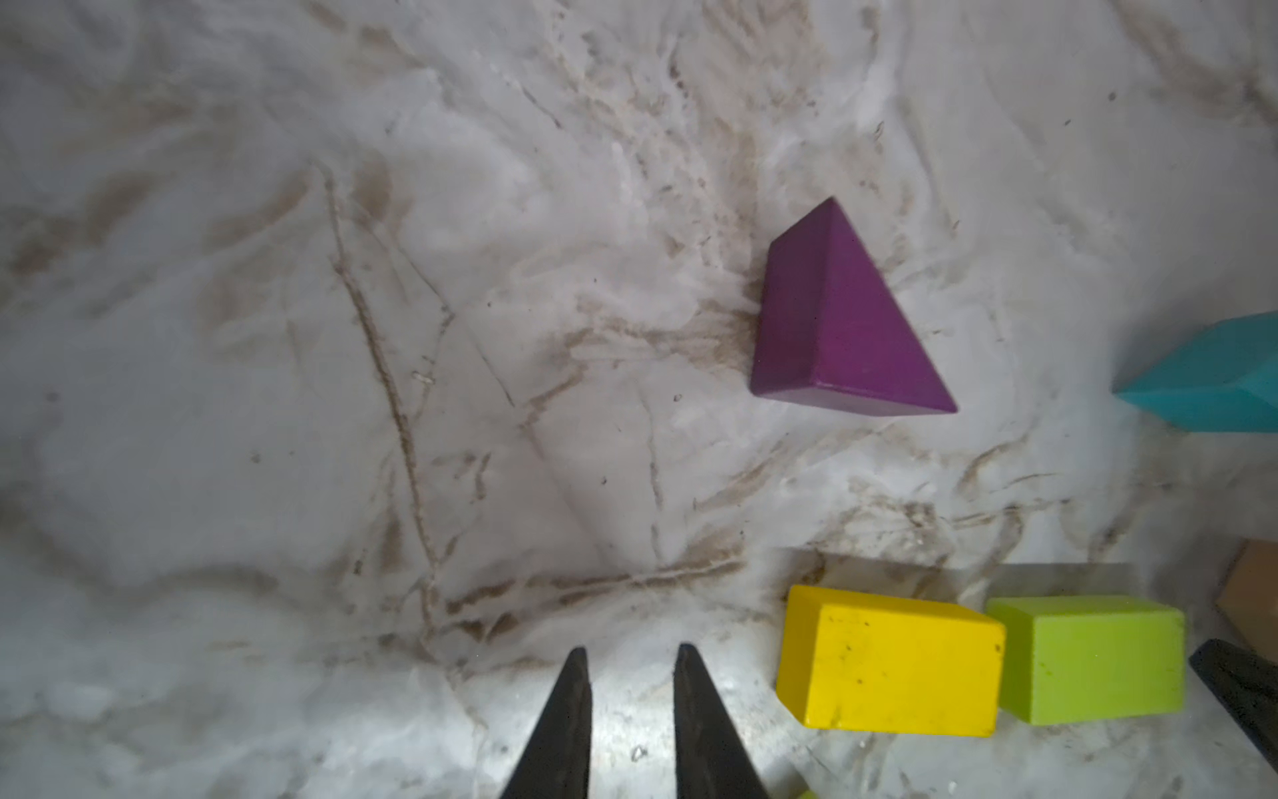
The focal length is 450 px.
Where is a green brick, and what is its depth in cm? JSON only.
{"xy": [1093, 661], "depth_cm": 13.3}
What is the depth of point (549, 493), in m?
0.116
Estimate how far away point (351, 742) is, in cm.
10.6
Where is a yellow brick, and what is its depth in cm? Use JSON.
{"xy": [889, 664], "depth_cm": 11.8}
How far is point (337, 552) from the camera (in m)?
0.106
